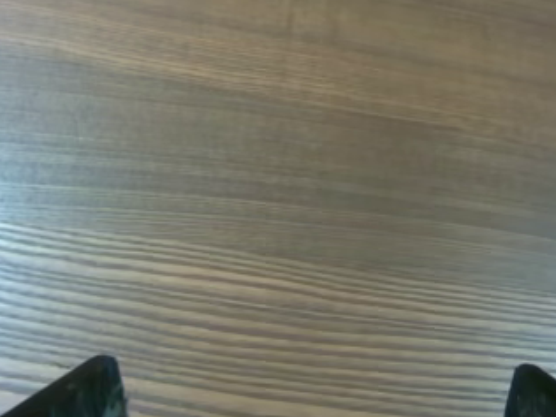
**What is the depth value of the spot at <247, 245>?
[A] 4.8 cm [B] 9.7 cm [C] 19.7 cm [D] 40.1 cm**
D

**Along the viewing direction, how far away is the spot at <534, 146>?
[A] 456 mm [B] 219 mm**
A

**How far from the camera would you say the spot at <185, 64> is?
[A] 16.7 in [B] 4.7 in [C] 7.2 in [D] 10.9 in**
A

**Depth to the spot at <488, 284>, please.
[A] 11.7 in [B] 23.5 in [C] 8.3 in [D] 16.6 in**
D

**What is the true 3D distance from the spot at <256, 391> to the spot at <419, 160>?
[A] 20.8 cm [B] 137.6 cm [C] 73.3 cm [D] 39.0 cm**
A

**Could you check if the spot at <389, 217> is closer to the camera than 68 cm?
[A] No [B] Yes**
B

